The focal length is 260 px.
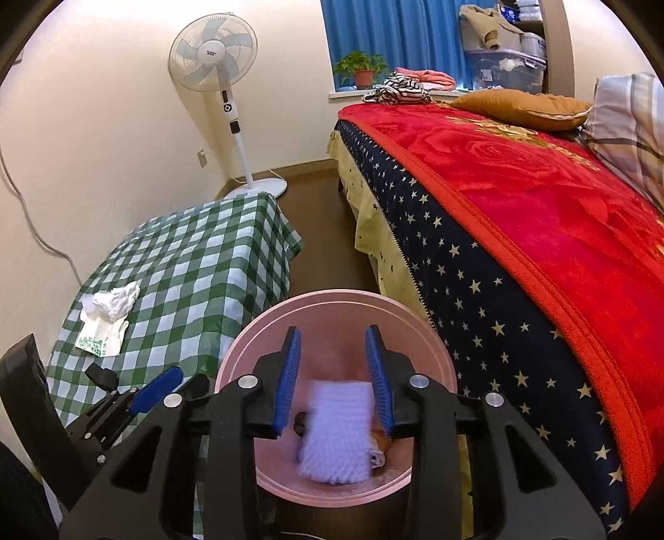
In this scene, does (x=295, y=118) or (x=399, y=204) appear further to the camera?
(x=295, y=118)

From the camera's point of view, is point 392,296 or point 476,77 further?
point 476,77

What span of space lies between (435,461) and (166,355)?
32.2 centimetres

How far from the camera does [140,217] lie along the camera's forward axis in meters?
0.675

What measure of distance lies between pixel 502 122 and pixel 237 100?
1355 mm

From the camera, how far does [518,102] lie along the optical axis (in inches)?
16.57

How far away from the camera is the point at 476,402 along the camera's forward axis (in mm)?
66

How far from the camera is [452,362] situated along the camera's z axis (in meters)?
0.227

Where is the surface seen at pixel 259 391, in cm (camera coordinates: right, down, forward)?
(-2.3, 3.8, 7.4)

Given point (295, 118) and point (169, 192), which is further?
point (295, 118)

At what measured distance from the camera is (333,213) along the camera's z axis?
117.1 centimetres

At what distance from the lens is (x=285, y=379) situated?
0.084 meters

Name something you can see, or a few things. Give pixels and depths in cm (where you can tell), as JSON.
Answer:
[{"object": "white standing fan", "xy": [216, 57]}, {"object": "cream wall", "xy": [103, 145]}, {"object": "bed", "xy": [539, 216], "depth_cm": 16.0}]

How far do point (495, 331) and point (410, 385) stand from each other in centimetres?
11.9

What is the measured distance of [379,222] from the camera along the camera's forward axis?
42.5 cm

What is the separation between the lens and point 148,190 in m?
0.719

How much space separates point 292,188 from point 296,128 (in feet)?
1.269

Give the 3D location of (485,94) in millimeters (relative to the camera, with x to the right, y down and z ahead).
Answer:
(482, -556, 540)
